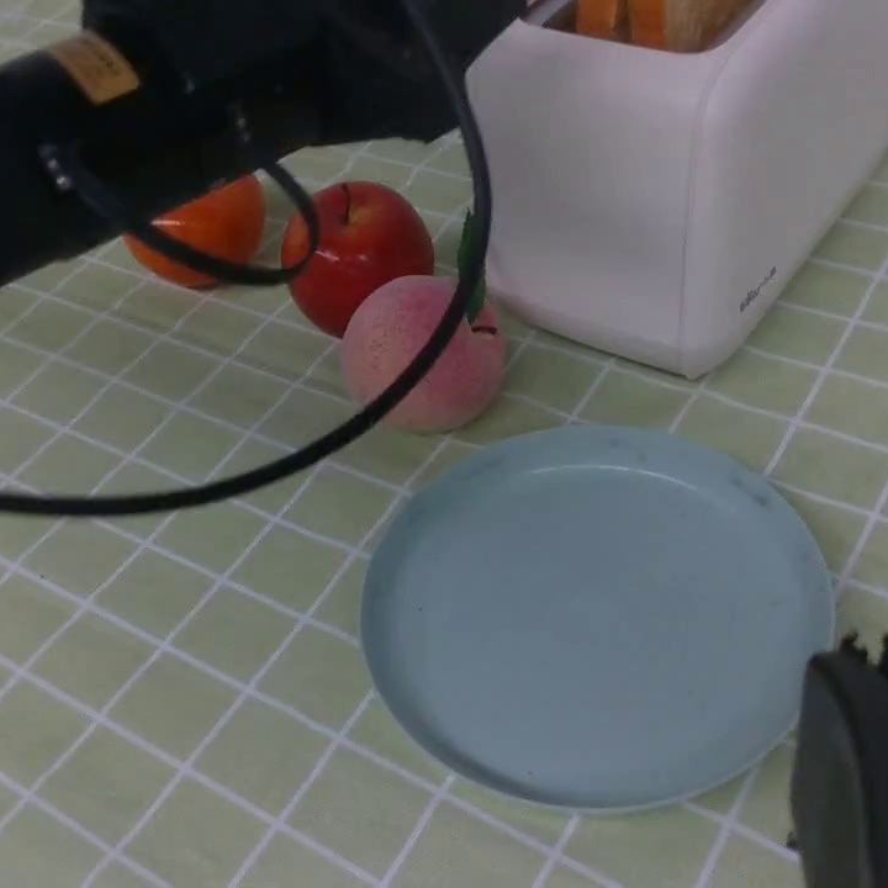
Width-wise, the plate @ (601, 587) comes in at 189 mm.
